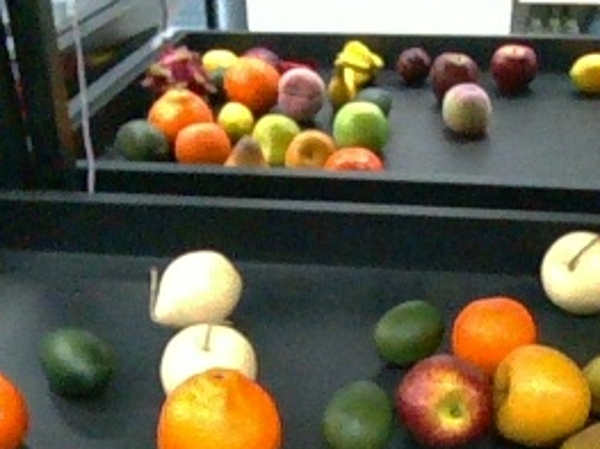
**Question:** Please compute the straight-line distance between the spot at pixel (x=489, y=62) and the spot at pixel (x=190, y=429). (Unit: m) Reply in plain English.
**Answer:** A string stretched from the spot at pixel (x=489, y=62) to the spot at pixel (x=190, y=429) would measure 1.584 m.

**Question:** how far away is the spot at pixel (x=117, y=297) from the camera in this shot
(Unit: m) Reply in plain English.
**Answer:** The distance from the camera to the spot at pixel (x=117, y=297) is 1.065 m.

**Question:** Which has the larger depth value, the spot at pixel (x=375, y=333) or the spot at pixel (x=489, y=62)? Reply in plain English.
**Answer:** For the spot at pixel (x=375, y=333) versus the spot at pixel (x=489, y=62), the deeper object is the spot at pixel (x=489, y=62).

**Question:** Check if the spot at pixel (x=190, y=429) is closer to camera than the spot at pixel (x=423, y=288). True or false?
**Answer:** true

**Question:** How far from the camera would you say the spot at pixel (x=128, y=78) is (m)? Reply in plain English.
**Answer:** The camera's distance to the spot at pixel (x=128, y=78) comes out to 1.743 m.

